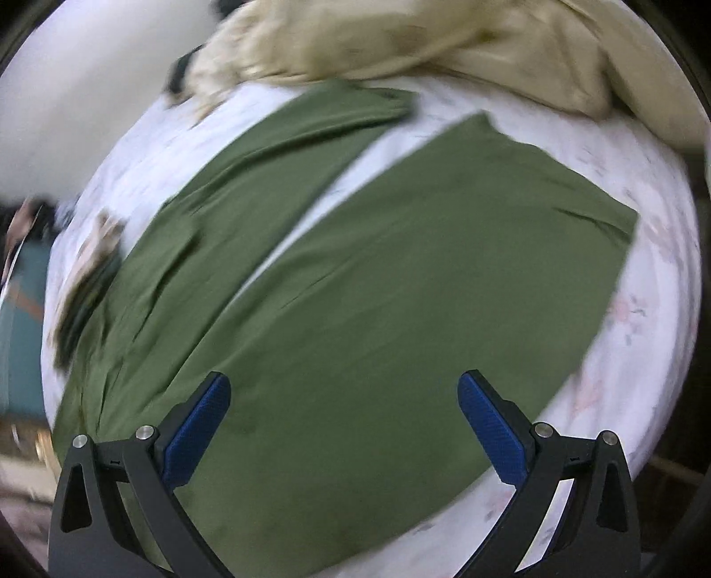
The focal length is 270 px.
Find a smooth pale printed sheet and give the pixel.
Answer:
(640, 320)

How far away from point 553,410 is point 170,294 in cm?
38.9

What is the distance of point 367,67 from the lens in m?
0.306

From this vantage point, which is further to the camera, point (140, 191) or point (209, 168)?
point (140, 191)

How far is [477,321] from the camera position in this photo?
0.168 meters

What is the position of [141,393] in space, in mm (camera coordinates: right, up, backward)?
(-250, -119, -251)

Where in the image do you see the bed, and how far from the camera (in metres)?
[449, 101], 0.268 metres

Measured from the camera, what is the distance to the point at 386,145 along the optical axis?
266 mm

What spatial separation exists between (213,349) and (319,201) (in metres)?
0.177

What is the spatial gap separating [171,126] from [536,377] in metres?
0.934

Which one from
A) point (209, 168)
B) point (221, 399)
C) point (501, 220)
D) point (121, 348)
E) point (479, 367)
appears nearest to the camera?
point (221, 399)

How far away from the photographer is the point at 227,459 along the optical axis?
182mm

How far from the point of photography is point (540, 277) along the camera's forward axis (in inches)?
6.26

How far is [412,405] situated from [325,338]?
7.6cm

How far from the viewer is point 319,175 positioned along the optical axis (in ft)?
0.900

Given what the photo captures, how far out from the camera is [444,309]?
17.9 centimetres

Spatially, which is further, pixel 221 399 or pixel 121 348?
pixel 121 348

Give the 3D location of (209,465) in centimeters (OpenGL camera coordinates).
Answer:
(-12.0, -15.1, -18.6)

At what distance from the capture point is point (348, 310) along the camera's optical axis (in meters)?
0.197
